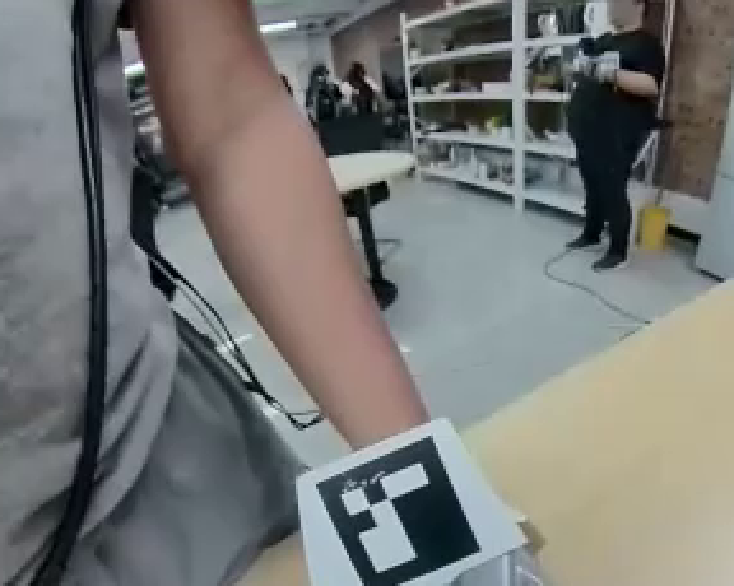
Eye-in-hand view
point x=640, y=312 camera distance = 178 centimetres
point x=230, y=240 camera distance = 28 centimetres
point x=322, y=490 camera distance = 14 centimetres
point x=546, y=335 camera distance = 180 centimetres
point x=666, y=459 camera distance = 26 centimetres
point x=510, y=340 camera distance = 184 centimetres
